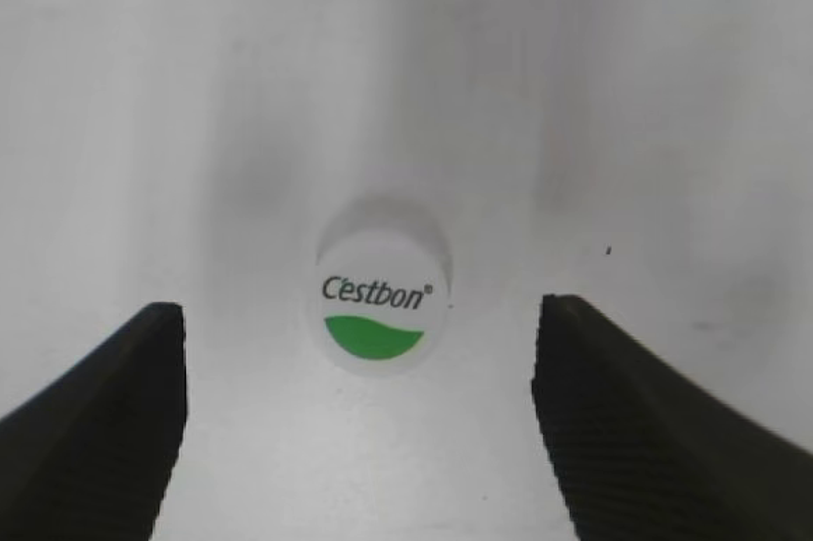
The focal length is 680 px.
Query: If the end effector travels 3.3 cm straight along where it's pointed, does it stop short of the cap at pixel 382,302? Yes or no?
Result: No.
